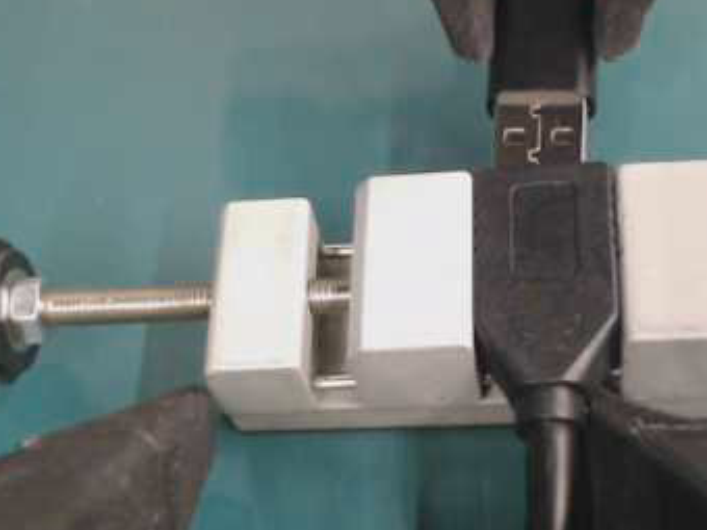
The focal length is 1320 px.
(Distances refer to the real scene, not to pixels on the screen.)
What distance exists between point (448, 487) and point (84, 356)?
5.2cm

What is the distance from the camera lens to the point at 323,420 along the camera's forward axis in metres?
0.158

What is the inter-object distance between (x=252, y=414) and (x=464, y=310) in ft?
0.093

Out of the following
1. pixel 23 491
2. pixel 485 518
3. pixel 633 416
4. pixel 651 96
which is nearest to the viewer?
pixel 23 491

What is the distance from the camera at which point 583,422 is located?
0.151 m

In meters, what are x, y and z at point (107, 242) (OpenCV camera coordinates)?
(-0.034, -0.003, 0.185)

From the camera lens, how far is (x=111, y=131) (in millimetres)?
196

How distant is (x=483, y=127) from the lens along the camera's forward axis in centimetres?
18.6

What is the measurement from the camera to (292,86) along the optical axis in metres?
0.195

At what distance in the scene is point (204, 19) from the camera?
20.4 centimetres

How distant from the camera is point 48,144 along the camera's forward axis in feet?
0.644

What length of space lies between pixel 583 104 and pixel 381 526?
0.187 feet

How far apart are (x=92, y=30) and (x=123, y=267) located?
0.044 metres

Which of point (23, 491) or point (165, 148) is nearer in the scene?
point (23, 491)

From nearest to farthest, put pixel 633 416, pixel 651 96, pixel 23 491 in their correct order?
1. pixel 23 491
2. pixel 633 416
3. pixel 651 96

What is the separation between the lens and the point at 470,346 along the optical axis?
0.513 ft

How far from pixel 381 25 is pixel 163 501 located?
3.68 inches

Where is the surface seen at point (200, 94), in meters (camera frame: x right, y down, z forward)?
(-0.023, -0.025, 0.197)

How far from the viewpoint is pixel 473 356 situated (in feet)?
0.505

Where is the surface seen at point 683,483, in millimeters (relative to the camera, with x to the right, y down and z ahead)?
(28, 18, 110)

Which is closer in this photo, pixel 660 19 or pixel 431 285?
pixel 431 285

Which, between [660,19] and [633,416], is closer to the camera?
[633,416]
